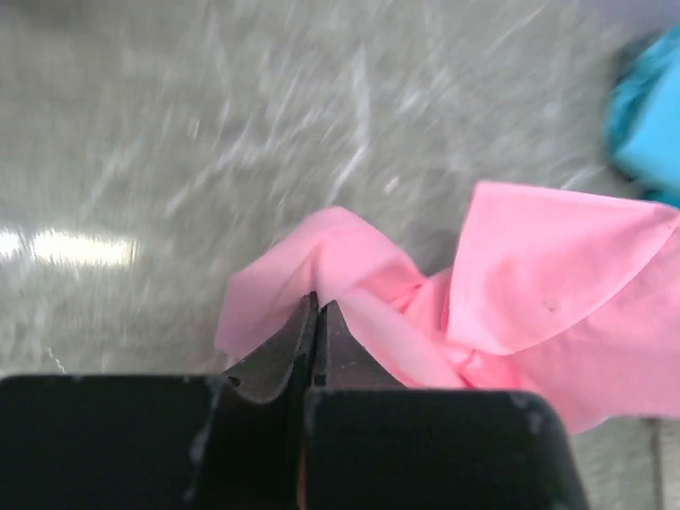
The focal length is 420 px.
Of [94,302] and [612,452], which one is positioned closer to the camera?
[94,302]

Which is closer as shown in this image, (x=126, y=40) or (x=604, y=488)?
(x=126, y=40)

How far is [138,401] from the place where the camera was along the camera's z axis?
0.032 metres

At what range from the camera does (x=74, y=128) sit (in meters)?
0.271

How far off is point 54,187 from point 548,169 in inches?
19.16

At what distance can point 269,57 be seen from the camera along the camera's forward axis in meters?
0.337

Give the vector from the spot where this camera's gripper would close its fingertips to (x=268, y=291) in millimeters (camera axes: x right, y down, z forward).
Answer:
(-21, -4, 13)

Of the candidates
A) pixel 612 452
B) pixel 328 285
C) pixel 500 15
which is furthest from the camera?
pixel 612 452

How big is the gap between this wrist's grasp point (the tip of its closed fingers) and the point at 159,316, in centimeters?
18.1

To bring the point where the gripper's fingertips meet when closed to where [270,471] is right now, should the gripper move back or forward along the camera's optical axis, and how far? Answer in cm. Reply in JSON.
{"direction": "back", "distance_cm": 9.1}

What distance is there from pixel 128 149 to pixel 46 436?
0.296m

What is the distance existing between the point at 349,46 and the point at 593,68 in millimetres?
375

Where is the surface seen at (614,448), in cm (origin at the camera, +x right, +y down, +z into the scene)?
(33.7, 23.4, 50.2)

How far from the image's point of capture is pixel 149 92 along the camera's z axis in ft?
0.964

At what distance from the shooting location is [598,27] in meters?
0.557

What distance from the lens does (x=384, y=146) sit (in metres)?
0.381

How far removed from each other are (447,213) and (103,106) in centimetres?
30.3

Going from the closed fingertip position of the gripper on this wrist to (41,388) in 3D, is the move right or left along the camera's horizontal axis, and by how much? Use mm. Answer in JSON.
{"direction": "left", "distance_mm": 18}

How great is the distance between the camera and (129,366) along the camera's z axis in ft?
0.901

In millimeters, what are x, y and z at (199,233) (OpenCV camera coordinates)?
(-101, -18, 302)

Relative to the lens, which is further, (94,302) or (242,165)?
(242,165)

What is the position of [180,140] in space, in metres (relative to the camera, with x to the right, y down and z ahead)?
(-0.115, -0.085, 0.301)

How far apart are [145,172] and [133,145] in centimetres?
2.0

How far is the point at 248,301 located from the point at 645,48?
623 mm

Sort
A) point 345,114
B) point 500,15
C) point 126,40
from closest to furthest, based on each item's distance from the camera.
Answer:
point 126,40 → point 345,114 → point 500,15

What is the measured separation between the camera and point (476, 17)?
1.480ft

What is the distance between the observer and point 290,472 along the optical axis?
63mm
